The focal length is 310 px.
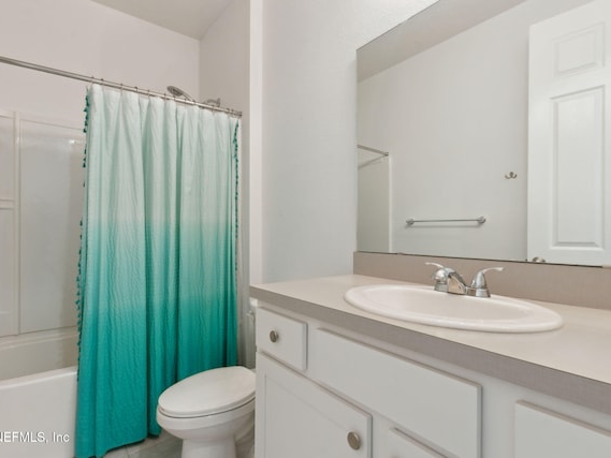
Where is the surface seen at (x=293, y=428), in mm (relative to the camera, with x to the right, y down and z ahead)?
(-33, 534, 825)

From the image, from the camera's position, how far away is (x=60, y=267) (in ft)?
6.47

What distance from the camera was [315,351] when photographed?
0.76 m

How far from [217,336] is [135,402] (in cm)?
46

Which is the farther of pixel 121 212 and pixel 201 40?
pixel 201 40

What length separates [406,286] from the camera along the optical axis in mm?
972

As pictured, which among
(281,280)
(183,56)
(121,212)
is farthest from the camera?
(183,56)

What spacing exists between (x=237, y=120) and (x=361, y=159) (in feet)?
2.81

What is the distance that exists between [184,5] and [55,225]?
69.2 inches

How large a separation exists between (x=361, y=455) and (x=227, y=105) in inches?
82.5

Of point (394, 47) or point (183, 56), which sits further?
point (183, 56)

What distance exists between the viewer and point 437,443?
1.69 ft

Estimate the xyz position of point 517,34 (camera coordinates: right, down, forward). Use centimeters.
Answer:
(61, -56, 91)

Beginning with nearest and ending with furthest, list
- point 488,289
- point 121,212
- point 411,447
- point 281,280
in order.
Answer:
point 411,447, point 488,289, point 121,212, point 281,280

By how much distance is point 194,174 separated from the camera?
1.62 metres

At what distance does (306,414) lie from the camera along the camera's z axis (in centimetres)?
78

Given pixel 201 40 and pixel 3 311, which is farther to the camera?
pixel 201 40

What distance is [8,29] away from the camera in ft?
6.10

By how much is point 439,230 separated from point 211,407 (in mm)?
1053

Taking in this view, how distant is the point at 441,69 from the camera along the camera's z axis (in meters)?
1.08

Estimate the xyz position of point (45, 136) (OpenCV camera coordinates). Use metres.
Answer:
(-1.67, -0.59, 1.92)

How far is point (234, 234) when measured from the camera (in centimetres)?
173

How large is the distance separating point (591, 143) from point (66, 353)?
2711mm
